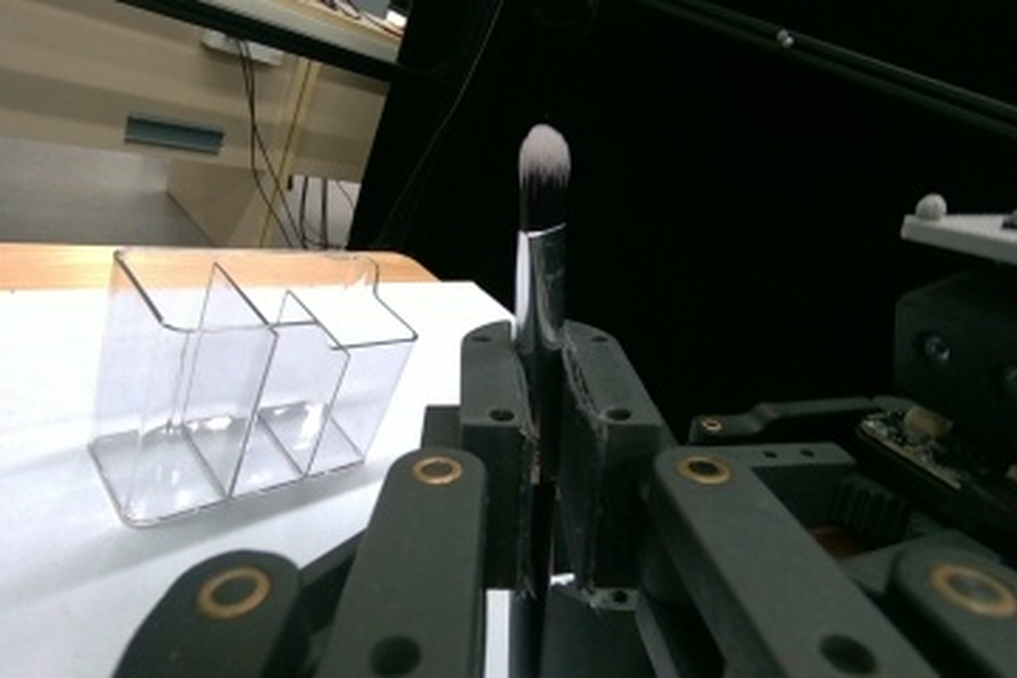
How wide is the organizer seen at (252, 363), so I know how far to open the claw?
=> 13.1 cm.
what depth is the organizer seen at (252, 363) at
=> 24.3 cm.
